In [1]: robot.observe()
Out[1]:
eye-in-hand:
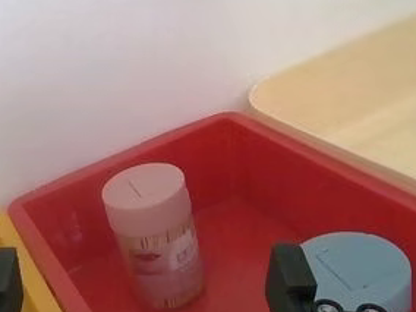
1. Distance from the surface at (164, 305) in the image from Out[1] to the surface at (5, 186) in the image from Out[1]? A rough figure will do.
134 millimeters
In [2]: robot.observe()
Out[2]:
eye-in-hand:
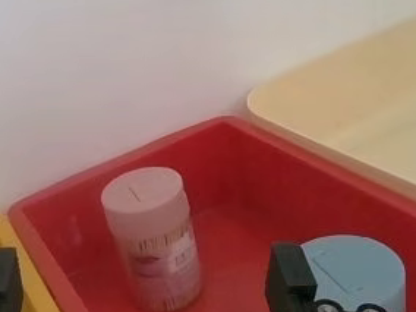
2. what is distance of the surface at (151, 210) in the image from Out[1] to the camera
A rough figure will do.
I'd say 332 millimeters.
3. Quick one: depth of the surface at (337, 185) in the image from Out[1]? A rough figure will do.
Close to 358 millimeters.
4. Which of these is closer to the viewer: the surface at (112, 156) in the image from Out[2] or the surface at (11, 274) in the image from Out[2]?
The closer one is the surface at (11, 274) in the image from Out[2].
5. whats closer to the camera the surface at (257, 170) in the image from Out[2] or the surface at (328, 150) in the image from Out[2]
Pretty sure it's the surface at (328, 150) in the image from Out[2].
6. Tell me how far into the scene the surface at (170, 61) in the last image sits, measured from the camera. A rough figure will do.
About 437 millimeters from the camera.
